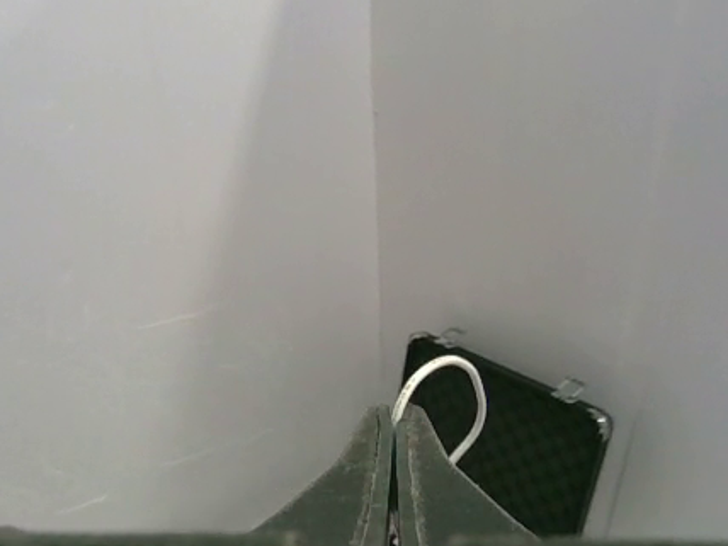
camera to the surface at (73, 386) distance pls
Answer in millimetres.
715 millimetres

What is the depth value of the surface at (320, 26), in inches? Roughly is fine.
32 inches

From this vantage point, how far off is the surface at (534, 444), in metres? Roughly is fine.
0.79 metres

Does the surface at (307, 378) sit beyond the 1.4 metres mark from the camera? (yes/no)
No

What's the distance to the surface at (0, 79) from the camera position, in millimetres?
604 millimetres

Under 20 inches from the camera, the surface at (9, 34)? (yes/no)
No

